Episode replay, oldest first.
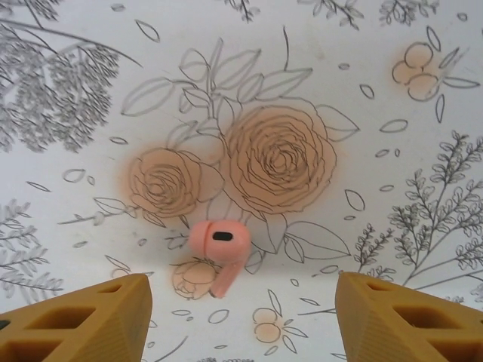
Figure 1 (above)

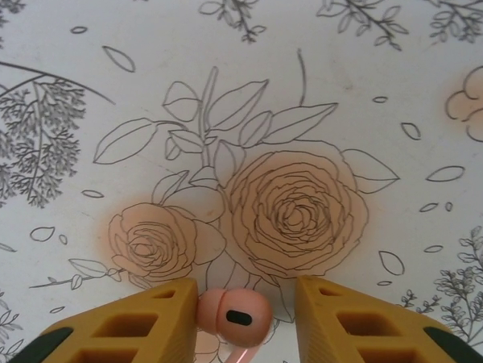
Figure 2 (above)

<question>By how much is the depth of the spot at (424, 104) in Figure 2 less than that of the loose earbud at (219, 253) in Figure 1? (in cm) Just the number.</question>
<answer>3.0</answer>
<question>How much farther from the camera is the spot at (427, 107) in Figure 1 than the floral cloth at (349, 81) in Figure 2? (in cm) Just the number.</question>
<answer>2.2</answer>
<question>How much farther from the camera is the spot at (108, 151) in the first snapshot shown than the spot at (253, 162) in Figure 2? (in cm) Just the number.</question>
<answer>2.3</answer>
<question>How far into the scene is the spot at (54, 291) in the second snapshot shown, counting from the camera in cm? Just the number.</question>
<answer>10.2</answer>
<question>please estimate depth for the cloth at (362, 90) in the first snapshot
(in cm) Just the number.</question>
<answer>9.5</answer>
